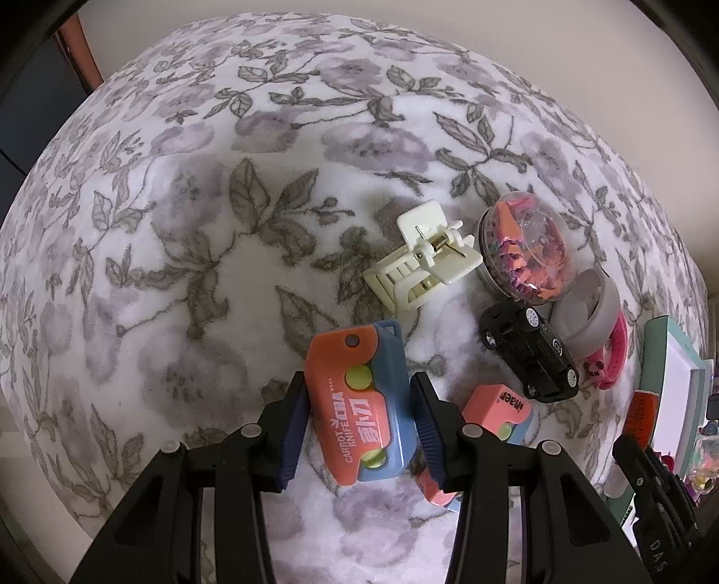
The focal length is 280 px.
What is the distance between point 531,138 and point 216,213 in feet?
0.898

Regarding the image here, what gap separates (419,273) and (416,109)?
0.165 meters

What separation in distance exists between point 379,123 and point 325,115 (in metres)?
0.042

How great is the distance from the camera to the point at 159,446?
0.116 metres

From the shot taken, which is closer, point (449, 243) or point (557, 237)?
point (449, 243)

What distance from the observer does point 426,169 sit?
16.6cm

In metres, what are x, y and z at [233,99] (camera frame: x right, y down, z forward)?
(-0.111, -0.186, 0.174)

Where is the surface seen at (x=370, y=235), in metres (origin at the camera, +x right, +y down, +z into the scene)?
(0.007, -0.041, 0.152)

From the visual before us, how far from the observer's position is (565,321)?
0.135 metres

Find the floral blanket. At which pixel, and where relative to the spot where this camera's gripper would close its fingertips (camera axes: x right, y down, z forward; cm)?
(180, 225), offset (-11.3, -8.8, 1.4)

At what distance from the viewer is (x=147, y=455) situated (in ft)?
0.371

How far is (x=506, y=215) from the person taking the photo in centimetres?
13.0

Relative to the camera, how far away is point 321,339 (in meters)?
0.103

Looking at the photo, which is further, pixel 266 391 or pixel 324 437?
pixel 266 391

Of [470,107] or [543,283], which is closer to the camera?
[543,283]

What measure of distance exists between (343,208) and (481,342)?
110 millimetres

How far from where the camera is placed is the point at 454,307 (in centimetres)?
14.7

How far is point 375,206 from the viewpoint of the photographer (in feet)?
0.511
